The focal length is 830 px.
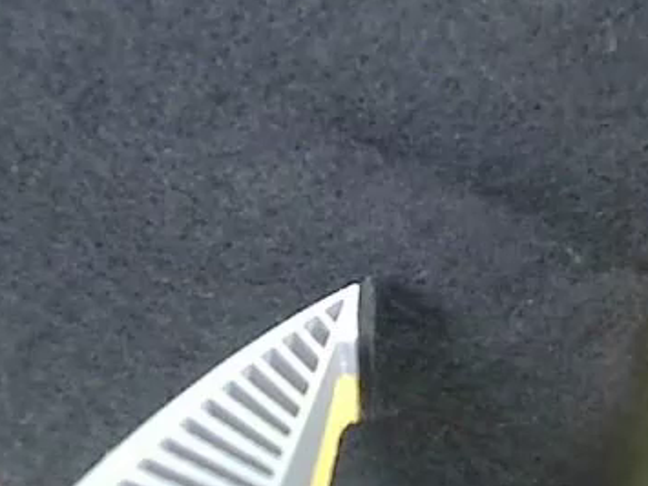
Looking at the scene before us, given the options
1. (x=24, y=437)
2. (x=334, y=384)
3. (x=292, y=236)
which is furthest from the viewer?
(x=24, y=437)

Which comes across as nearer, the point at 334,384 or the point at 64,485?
the point at 334,384

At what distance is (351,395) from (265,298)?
0.03 m

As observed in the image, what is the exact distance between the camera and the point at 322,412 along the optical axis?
102 mm

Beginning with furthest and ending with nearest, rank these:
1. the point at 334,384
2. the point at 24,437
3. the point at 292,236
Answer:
the point at 24,437
the point at 292,236
the point at 334,384

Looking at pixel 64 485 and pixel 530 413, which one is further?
pixel 64 485

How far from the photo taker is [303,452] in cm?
9.6

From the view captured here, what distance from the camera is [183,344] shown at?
0.14 meters

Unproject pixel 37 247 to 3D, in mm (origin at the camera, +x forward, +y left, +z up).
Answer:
(140, 46, -1)

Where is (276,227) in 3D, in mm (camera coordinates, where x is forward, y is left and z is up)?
(128, 7, 2)

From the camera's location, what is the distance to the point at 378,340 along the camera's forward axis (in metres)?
0.13

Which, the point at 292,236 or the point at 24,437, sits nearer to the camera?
the point at 292,236

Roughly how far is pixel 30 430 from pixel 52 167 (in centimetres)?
4.5

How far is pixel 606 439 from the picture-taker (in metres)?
0.12

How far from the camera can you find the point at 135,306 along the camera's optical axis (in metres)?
0.14

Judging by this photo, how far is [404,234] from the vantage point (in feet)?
0.40

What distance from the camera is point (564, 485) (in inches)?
4.95

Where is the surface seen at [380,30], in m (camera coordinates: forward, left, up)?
(0.117, -0.008, 0.030)

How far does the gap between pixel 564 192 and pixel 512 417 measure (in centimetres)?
3.5

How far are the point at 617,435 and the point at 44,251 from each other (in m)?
0.09

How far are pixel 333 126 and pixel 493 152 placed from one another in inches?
0.94

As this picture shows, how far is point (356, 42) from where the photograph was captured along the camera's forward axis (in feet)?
0.39

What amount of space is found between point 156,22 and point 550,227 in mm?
66
